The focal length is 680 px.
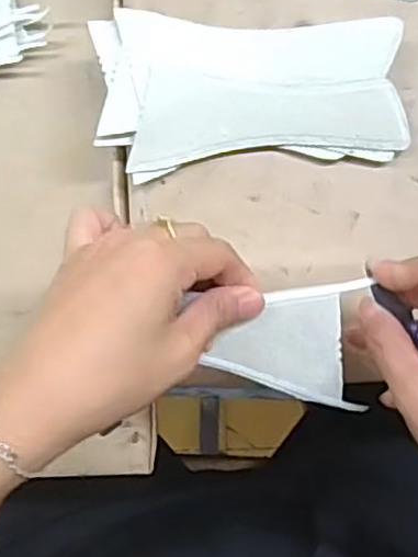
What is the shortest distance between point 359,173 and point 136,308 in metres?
0.188

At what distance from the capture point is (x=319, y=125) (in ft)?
1.265

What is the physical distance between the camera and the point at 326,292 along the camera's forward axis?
1.111 ft

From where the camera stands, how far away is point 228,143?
15.29 inches

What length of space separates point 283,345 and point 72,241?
0.114m

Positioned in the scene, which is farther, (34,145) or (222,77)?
(34,145)

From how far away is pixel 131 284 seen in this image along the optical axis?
266mm

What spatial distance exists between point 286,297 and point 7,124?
215 millimetres

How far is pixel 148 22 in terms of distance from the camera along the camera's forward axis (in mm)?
378

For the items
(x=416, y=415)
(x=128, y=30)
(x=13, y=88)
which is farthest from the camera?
(x=13, y=88)

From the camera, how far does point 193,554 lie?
0.425m

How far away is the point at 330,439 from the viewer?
55.0cm

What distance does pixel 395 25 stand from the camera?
37.2cm

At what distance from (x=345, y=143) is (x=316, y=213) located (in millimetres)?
43

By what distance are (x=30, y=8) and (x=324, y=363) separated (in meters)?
0.281

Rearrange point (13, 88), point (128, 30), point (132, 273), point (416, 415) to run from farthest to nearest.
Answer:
point (13, 88) > point (128, 30) > point (416, 415) > point (132, 273)

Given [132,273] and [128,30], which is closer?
[132,273]

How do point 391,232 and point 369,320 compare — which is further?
point 391,232

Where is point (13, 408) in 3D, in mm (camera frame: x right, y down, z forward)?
(-73, 48, 256)

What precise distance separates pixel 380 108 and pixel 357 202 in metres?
0.055

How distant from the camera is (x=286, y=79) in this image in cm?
38.1

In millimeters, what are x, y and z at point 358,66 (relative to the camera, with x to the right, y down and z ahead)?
(83, -119, 377)

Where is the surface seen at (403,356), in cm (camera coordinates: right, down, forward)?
(8.8, 3.5, 31.6)
